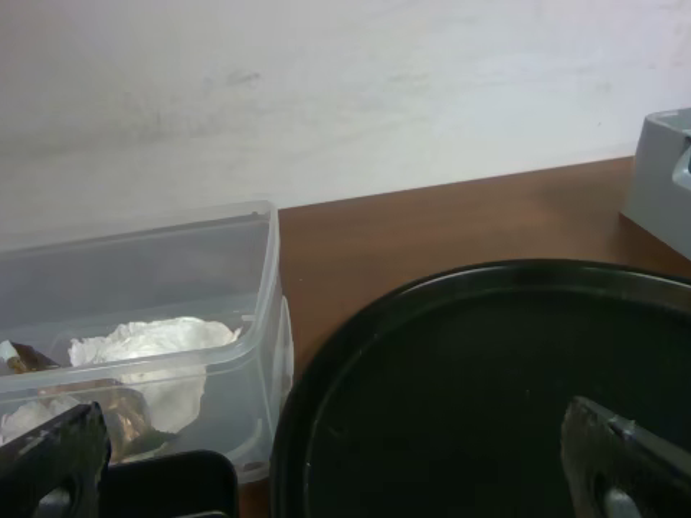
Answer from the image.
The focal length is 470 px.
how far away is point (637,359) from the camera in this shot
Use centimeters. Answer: 32.4 cm
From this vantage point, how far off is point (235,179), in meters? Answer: 0.600 m
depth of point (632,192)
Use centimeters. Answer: 48.8 cm
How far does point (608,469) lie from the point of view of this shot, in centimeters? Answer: 8.0 cm
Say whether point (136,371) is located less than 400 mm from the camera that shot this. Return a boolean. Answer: true
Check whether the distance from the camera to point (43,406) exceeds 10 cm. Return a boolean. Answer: true
